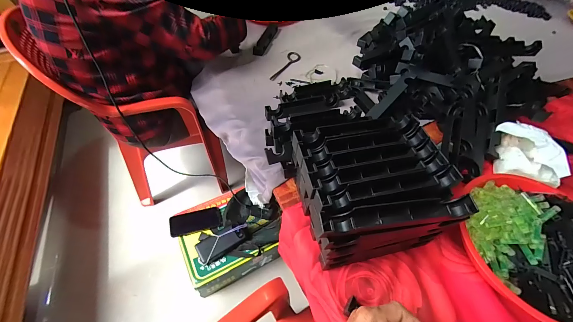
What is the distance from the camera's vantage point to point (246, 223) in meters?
0.911

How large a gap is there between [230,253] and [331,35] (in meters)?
0.851

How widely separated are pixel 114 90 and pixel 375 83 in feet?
2.253

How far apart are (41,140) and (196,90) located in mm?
779

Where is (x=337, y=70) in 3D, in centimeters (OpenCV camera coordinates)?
(15.8, -28.1, 80.8)

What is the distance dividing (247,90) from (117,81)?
0.323 m

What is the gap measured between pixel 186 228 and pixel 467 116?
89.0cm

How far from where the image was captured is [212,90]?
2.362 feet

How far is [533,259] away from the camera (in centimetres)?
40.3

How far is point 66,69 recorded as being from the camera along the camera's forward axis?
23.94 inches

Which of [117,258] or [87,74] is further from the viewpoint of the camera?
[117,258]

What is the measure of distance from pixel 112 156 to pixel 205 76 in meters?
0.787

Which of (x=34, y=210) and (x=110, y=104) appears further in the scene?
(x=34, y=210)

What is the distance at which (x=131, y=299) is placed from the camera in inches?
35.63

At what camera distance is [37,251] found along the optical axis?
3.277ft

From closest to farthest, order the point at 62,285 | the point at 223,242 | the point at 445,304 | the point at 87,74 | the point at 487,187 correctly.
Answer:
the point at 445,304 → the point at 487,187 → the point at 87,74 → the point at 223,242 → the point at 62,285

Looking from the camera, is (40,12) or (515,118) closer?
(40,12)

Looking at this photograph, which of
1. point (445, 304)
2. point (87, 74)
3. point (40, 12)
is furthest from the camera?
point (87, 74)

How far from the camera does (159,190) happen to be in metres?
1.135

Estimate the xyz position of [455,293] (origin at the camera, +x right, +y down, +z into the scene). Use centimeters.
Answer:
(26.8, 21.1, 41.5)

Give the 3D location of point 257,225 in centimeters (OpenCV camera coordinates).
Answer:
(-10.5, 22.9, 92.7)

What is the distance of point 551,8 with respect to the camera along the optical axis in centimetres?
127.2

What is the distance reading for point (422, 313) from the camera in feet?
1.306
